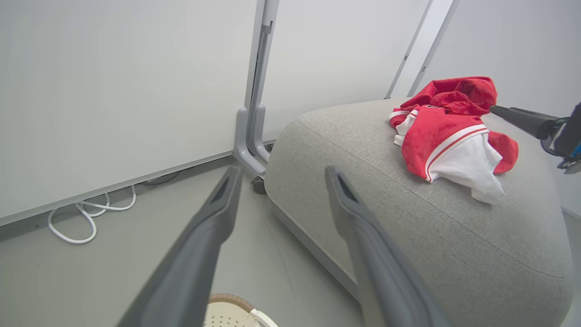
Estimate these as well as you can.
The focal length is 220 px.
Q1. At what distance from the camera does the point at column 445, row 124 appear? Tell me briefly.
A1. Close to 35.5 centimeters.

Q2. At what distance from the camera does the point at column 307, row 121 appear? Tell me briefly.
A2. Close to 50.6 centimeters.

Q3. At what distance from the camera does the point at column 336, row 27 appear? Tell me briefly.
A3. Close to 83.1 centimeters.

